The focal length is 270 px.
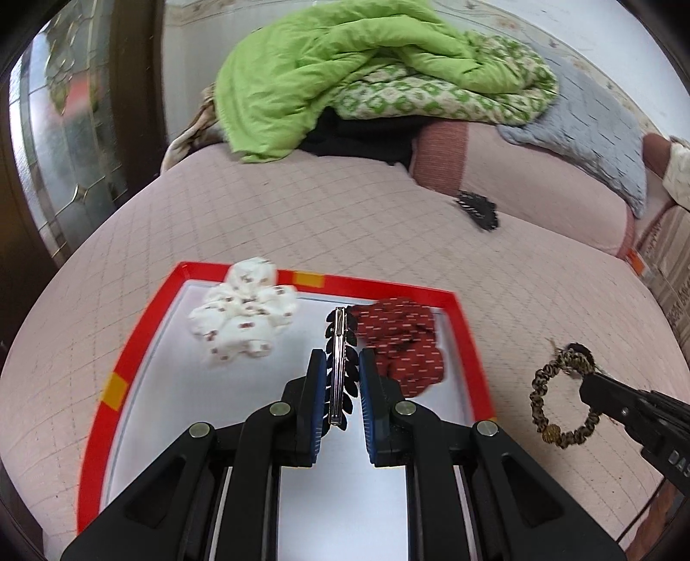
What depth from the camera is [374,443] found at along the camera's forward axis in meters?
0.07

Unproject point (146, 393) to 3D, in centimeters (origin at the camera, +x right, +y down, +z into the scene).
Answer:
(-14.8, 7.9, 14.8)

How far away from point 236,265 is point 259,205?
19.4cm

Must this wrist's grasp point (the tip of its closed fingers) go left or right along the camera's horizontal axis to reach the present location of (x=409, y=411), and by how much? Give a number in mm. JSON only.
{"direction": "right", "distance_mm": 21}

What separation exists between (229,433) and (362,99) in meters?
0.59

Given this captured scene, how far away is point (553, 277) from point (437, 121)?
40.2 centimetres

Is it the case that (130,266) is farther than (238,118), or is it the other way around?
(238,118)

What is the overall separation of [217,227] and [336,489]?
1.054 ft

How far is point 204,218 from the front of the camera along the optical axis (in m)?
0.33

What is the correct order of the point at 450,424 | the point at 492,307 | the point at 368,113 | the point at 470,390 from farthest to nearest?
the point at 368,113
the point at 492,307
the point at 470,390
the point at 450,424

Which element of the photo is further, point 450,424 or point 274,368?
point 274,368

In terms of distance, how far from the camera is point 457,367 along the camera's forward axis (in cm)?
20.3

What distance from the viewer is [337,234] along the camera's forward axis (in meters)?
0.33

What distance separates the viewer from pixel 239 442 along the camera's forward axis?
6.1 cm

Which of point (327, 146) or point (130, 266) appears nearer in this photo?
point (130, 266)

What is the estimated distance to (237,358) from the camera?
0.18 metres

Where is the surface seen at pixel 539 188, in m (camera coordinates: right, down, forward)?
(0.466, -0.239, 0.468)

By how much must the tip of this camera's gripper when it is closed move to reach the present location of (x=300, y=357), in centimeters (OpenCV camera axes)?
(-3.2, 1.6, 6.3)

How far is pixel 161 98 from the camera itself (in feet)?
1.88

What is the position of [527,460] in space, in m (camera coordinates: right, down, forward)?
(0.050, 0.047, 0.048)

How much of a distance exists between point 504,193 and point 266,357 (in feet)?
1.94

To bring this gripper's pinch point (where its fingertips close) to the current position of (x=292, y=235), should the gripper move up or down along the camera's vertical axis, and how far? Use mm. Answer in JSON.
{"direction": "up", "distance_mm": 100}

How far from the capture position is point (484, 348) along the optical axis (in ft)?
0.76

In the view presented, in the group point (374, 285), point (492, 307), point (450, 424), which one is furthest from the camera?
point (492, 307)

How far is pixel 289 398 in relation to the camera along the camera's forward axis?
87mm

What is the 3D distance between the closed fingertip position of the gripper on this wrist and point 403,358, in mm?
57

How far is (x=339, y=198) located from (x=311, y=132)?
235 millimetres
